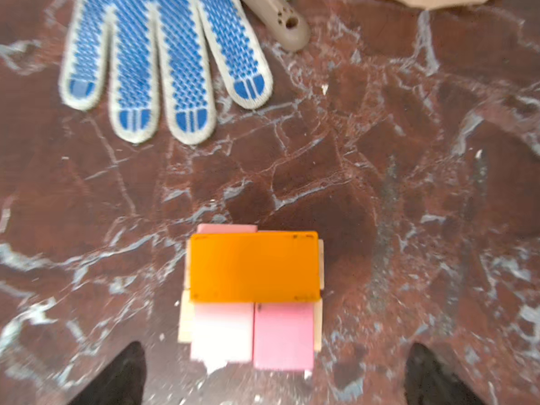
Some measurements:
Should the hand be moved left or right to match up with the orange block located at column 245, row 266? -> left
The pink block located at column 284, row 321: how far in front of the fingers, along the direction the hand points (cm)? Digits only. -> 4.4
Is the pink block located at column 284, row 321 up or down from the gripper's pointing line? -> down
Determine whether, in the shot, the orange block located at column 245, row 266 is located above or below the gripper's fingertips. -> above
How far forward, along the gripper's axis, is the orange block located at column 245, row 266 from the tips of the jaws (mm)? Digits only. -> 48
